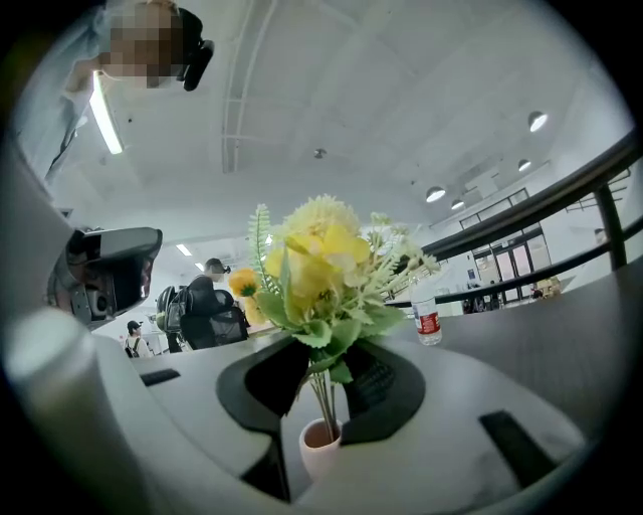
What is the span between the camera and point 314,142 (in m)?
2.42

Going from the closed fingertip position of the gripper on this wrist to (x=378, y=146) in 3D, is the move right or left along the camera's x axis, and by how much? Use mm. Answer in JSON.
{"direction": "right", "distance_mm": 1213}

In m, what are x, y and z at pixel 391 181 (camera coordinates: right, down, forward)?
(1.948, -2.067, 3.825)

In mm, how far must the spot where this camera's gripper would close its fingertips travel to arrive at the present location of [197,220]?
2776

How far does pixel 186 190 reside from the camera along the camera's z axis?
190.5 centimetres

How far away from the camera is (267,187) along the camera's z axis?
2.62 m

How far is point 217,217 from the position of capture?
2.14 m

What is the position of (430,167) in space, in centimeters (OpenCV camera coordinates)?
(306.5, -247.3, 340.5)

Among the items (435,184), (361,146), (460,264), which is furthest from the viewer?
(460,264)

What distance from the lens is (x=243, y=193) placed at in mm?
2396

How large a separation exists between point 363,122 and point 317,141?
3.000ft

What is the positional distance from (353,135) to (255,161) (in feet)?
6.29

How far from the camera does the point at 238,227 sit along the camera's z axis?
2294mm

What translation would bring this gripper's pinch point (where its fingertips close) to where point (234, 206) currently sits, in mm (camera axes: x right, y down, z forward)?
(-1483, -868, 2196)

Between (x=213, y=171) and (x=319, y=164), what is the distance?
2.08m

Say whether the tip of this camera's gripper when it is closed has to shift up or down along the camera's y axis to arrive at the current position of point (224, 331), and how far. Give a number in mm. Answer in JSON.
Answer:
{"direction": "down", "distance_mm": 458}

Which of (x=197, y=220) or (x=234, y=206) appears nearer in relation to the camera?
(x=197, y=220)

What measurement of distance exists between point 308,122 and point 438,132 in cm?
294.5

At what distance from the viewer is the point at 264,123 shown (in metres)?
1.85

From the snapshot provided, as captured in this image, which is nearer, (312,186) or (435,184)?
(312,186)

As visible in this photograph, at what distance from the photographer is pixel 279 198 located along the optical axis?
271.5cm

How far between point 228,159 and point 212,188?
56.4cm

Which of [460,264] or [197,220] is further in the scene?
[460,264]

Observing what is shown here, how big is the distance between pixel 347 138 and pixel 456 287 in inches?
286.26

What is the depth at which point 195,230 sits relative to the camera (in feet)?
6.36

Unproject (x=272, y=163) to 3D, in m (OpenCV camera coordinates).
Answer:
(-0.976, -1.797, 2.644)

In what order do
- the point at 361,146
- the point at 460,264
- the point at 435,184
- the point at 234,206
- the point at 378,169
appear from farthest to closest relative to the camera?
the point at 460,264
the point at 435,184
the point at 378,169
the point at 361,146
the point at 234,206
